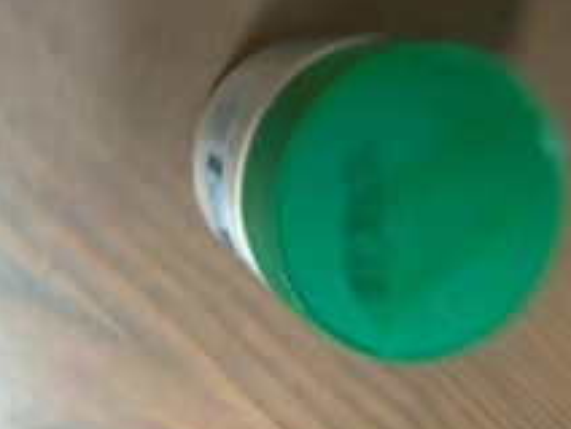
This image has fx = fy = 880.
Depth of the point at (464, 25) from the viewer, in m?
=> 0.264 m or so.
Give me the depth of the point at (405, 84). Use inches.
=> I'd estimate 6.8 in.
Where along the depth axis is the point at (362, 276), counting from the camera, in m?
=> It's roughly 0.176 m from the lens.
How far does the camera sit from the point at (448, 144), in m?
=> About 0.176 m from the camera.
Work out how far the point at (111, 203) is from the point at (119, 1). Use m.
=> The distance is about 0.053 m.
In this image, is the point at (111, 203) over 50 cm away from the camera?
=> No
